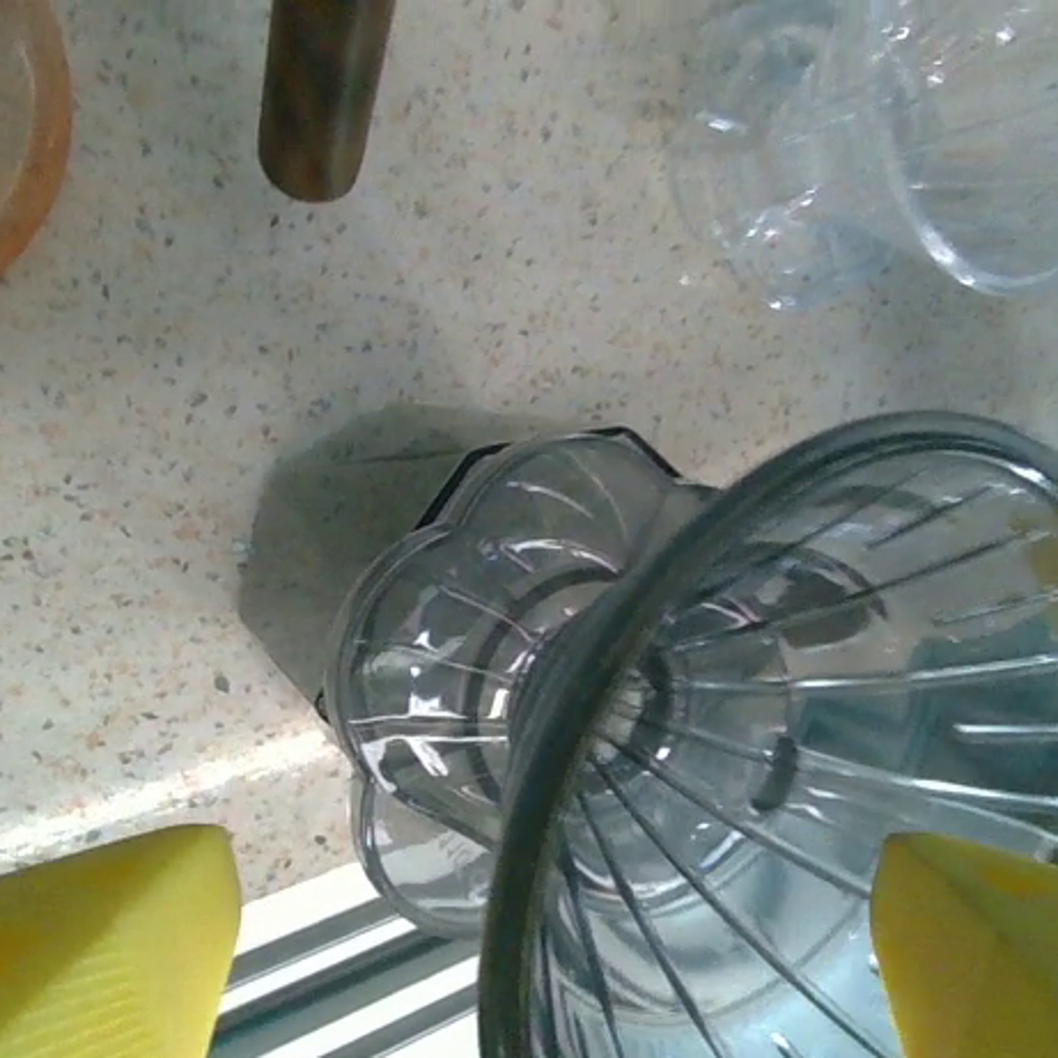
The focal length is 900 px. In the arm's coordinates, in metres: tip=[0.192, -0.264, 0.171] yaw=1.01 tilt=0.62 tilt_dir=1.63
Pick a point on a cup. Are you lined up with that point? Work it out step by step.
Cup: pixel (414, 735)
Spot straight below the gripper: (367, 721)
Gap right in the picture: about 0.008 m
Gap up in the picture: about -0.003 m
Picture right, in the arm's axes = (cos(yaw), sin(yaw)) = (cos(1.01), sin(1.01)) = (0.532, 0.847)
Picture up, in the arm's axes = (-sin(yaw), cos(yaw)) = (-0.847, 0.532)
Move = gap right * picture right + gap up * picture up = 0.008 * (0.532, 0.847) + (-0.003) * (-0.847, 0.532) = (0.007, 0.005) m
Target = tip + move = (0.192, -0.264) + (0.007, 0.005) = (0.199, -0.259) m
Distance to move = sqrt(0.007^2 + 0.005^2) = 0.009 m
Lined up (within 0.02 m)? 0.009 < 0.02, so yes
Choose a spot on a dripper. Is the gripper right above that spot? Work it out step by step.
Dripper: pixel (838, 735)
Spot straight below the gripper: (367, 721)
Gap right in the picture: about 0.071 m
Gap up in the picture: about -0.004 m
Picture right, in the arm's axes = (cos(yaw), sin(yaw)) = (cos(1.01), sin(1.01)) = (0.532, 0.847)
Picture up, in the arm's axes = (-sin(yaw), cos(yaw)) = (-0.847, 0.532)
Move = gap right * picture right + gap up * picture up = 0.071 * (0.532, 0.847) + (-0.004) * (-0.847, 0.532) = (0.041, 0.058) m
Target = tip + move = (0.192, -0.264) + (0.041, 0.058) = (0.233, -0.206) m
Distance to move = sqrt(0.041^2 + 0.058^2) = 0.071 m
Lined up (within 0.02 m)? 0.071 >= 0.02, so no
